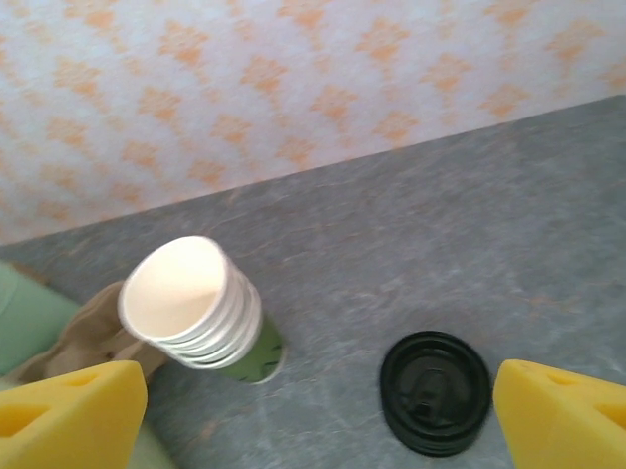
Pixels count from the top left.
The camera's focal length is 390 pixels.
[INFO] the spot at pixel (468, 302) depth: 404 millimeters
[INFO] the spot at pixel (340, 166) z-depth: 569 millimeters
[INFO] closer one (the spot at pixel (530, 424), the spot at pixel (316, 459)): the spot at pixel (530, 424)
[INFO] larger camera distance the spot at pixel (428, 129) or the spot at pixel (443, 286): the spot at pixel (428, 129)
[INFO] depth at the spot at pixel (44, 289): 462 millimeters
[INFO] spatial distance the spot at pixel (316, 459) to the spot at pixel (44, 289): 367 millimeters
